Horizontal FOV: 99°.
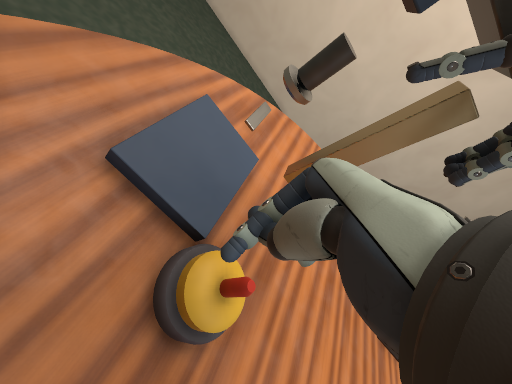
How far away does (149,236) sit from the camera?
27.3 cm

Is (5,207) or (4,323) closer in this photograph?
(4,323)

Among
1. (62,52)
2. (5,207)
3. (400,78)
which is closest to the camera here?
(5,207)

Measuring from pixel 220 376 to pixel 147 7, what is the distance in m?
2.021

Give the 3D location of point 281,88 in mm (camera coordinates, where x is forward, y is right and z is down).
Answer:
(2302, 270, -1096)

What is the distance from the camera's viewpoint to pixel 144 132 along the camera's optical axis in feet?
0.943

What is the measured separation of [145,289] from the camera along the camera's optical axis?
251mm

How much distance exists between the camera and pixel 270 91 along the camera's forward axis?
2361mm

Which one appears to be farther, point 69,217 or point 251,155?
point 251,155

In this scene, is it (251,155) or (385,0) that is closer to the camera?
(251,155)

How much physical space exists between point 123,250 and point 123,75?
0.833 ft

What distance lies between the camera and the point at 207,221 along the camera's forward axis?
0.312 meters

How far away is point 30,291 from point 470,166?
386mm

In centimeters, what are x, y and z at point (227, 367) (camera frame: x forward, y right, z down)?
(28.9, -3.8, 23.3)

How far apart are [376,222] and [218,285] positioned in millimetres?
224

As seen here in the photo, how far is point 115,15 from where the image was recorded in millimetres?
1260

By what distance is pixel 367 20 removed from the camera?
174.9 cm

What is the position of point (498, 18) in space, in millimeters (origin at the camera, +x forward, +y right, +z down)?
(148, 165, -118)

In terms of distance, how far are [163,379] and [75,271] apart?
148mm

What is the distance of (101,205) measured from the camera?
0.810 ft

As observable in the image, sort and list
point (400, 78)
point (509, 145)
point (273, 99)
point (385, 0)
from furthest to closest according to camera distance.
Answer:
point (273, 99) > point (400, 78) > point (385, 0) > point (509, 145)

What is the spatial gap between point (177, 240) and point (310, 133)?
242.8 cm

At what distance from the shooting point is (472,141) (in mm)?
1996
